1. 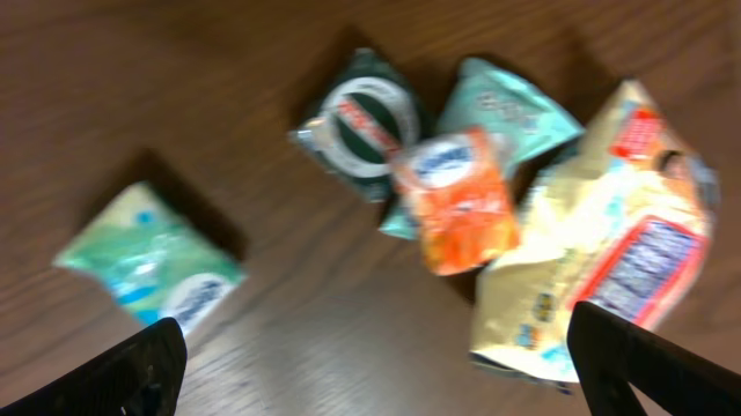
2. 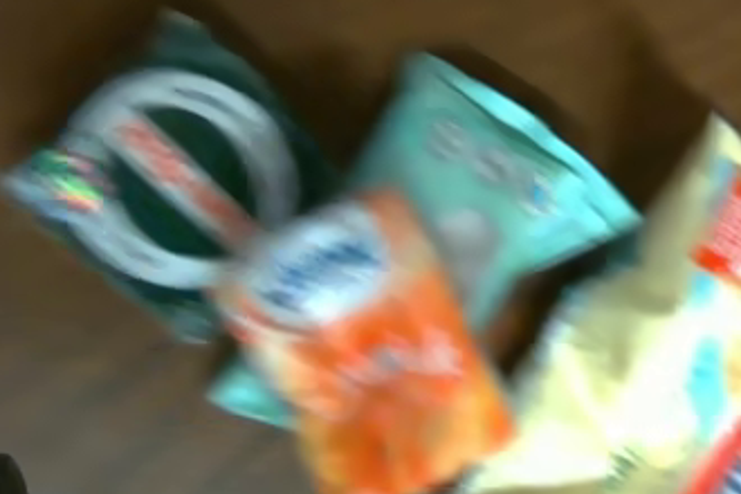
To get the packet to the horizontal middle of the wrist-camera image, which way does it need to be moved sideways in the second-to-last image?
Right
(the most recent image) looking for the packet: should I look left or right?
Right
